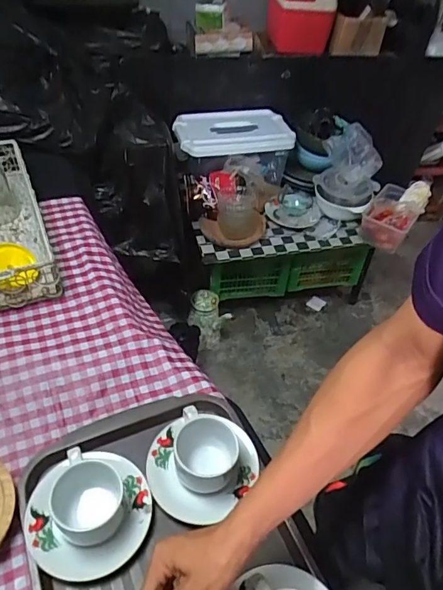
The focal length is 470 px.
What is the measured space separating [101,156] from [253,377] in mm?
851

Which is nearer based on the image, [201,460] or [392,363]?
[392,363]

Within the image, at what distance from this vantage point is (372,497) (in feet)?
1.569

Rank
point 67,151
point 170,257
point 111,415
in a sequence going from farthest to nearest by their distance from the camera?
1. point 170,257
2. point 67,151
3. point 111,415

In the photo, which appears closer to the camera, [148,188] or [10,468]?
[10,468]

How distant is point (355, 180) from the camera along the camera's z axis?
1489 mm

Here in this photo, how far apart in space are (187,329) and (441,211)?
4.782 feet

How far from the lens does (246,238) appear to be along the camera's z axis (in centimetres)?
142.1

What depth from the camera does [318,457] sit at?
0.416 metres

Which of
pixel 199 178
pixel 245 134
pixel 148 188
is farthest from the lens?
pixel 245 134

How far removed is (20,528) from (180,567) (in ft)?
0.824

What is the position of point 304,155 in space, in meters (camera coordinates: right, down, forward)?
(0.290, -0.488, 1.629)

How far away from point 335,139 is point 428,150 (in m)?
0.698

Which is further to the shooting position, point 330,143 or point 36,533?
point 330,143

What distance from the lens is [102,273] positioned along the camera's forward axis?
814 mm

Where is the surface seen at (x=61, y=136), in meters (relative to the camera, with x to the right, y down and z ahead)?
(-0.333, -0.331, 0.974)

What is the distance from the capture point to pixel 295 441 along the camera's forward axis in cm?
42.6

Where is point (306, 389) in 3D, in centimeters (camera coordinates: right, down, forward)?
(28.0, 31.1, 153.4)

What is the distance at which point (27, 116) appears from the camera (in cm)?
92.6

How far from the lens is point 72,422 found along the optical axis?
26.03 inches

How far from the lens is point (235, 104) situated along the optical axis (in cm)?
164.2

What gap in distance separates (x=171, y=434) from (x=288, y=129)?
1258 mm

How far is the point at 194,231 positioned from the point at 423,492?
1136 mm
